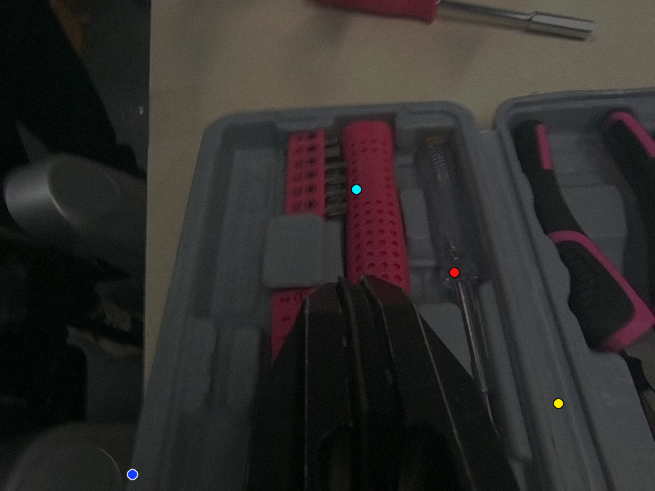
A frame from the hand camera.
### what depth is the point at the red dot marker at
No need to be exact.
about 145 millimetres

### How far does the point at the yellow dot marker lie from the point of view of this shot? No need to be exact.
about 114 millimetres

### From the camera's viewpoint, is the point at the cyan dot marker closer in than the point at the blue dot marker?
no

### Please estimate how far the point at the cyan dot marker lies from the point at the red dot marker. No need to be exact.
about 50 millimetres

